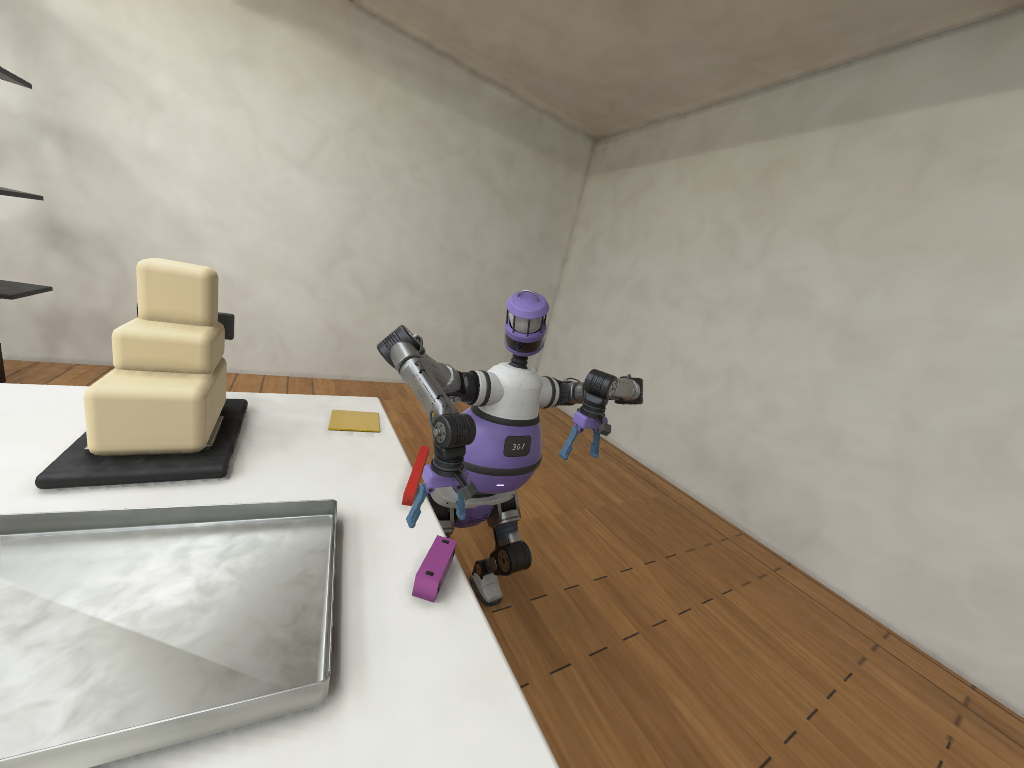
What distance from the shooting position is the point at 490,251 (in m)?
4.53

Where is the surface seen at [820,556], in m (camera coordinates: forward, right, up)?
(2.523, 2.164, -1.210)

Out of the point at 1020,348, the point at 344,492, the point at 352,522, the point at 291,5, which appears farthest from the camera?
the point at 291,5

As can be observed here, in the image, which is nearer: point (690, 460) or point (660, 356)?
point (690, 460)

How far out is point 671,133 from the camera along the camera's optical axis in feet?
12.32

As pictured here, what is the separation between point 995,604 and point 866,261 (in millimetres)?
2058

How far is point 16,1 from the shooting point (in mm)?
2384

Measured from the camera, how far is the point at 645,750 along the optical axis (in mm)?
1299

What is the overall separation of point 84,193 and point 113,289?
2.386 feet

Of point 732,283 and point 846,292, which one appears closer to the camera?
point 846,292

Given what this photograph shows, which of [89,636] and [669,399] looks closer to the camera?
[89,636]

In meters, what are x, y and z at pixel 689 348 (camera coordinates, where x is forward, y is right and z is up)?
(3.444, 1.700, 0.340)

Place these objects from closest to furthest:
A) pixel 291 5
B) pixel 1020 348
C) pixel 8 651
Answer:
pixel 8 651 → pixel 1020 348 → pixel 291 5

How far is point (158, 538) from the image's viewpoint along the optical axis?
0.80 metres

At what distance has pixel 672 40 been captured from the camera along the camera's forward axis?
273.9 centimetres

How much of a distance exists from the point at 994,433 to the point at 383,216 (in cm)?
484.8

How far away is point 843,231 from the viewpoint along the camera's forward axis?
252.1 centimetres

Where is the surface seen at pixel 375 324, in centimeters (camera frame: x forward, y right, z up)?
(415.9, -157.8, 68.8)

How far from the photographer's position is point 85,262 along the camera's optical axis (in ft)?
9.58

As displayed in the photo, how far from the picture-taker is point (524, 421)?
1331mm

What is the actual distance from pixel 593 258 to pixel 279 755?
190.78 inches

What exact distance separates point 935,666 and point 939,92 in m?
3.35

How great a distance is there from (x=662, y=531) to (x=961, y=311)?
2.19m
